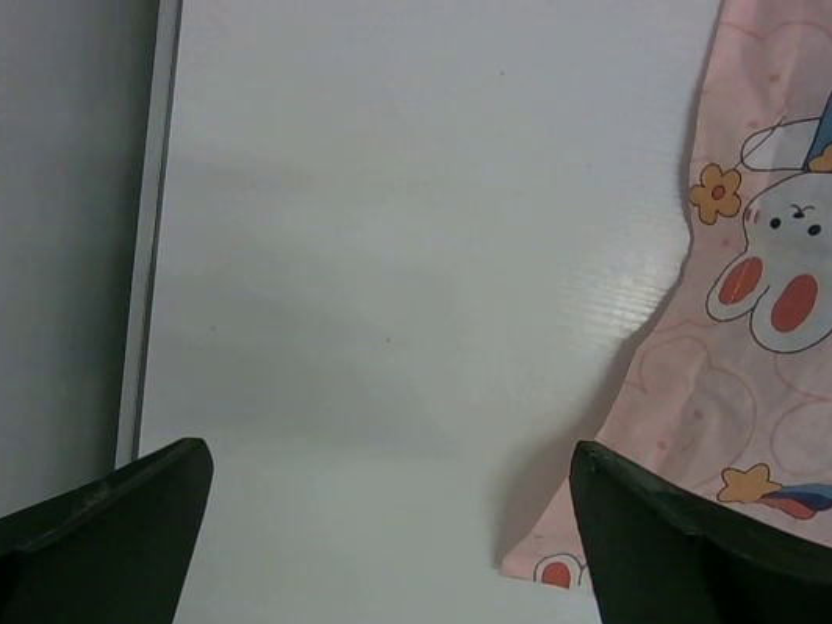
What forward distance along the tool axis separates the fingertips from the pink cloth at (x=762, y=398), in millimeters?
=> 93 millimeters in the pointing direction.
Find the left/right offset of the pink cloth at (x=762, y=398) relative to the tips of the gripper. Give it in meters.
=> It's 0.171 meters to the right.
